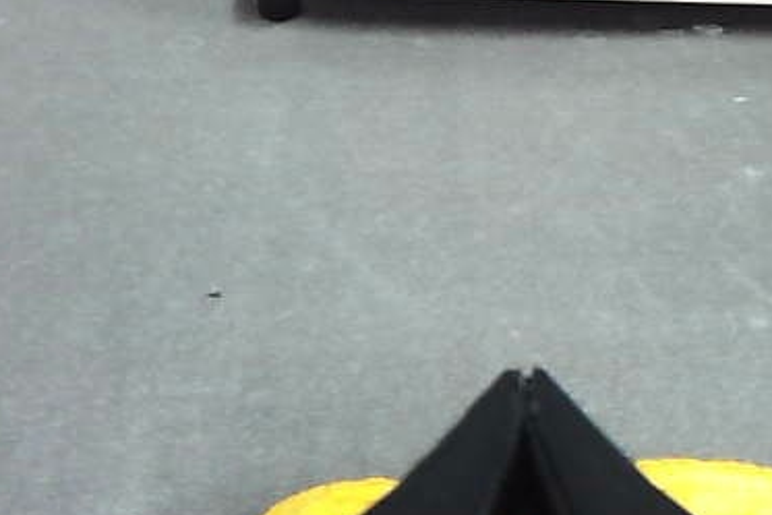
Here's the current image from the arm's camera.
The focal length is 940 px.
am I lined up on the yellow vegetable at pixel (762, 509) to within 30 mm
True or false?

False

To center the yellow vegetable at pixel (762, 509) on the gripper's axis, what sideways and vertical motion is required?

Right by 0.045 m and down by 0.047 m

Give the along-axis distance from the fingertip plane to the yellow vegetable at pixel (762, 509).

Roughly 0.046 m

